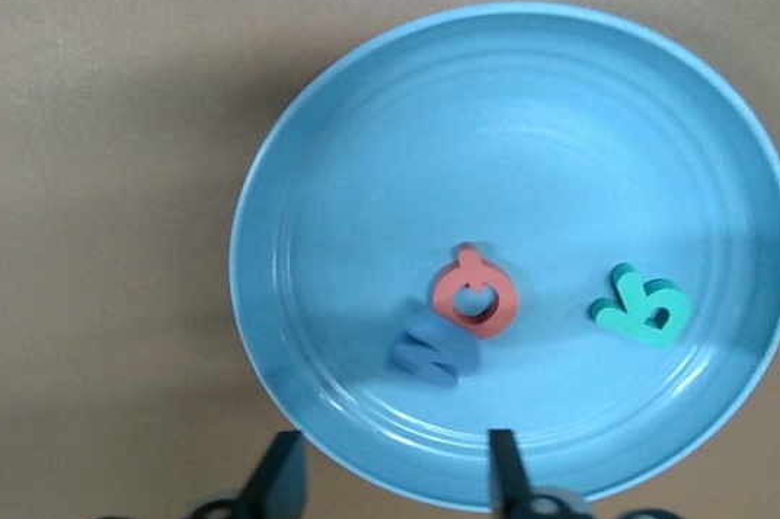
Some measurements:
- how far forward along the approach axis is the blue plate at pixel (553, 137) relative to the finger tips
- 1.7 inches
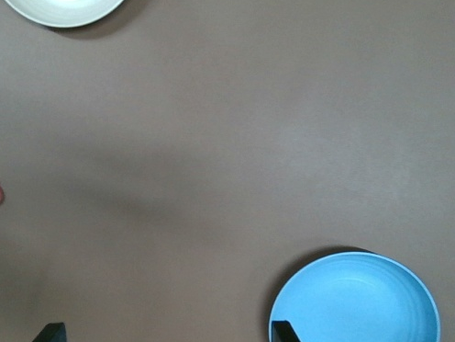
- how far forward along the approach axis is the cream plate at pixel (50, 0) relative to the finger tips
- 11.8 inches
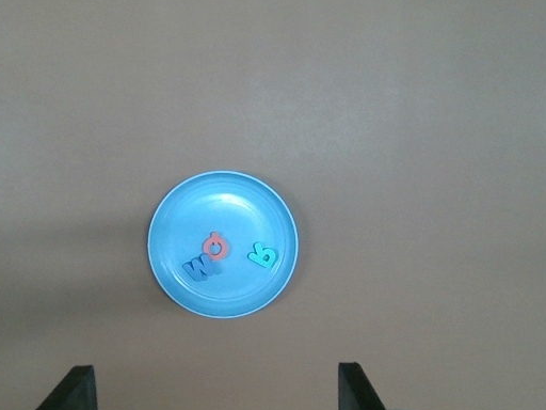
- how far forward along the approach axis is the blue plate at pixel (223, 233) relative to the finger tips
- 15.6 inches
